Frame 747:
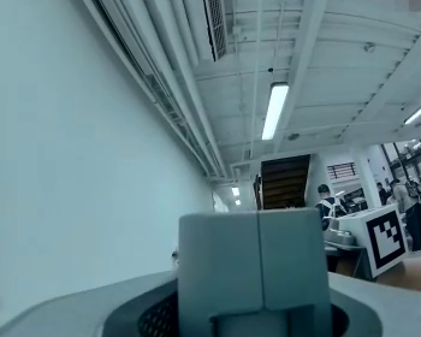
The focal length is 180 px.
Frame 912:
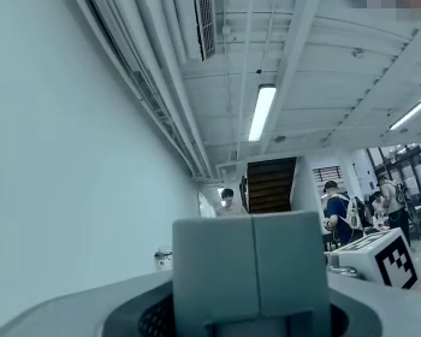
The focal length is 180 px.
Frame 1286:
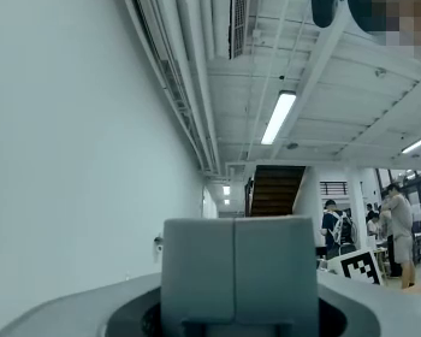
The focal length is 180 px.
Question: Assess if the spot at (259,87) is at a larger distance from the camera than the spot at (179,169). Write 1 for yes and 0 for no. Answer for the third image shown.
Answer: 0

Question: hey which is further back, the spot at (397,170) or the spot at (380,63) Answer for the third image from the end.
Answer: the spot at (397,170)

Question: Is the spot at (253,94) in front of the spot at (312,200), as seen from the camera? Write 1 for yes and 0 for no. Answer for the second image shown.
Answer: 1

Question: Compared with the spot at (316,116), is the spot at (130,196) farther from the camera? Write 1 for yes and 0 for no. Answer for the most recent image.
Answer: 0

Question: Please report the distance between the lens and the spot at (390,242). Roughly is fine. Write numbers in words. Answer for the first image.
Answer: thirteen centimetres

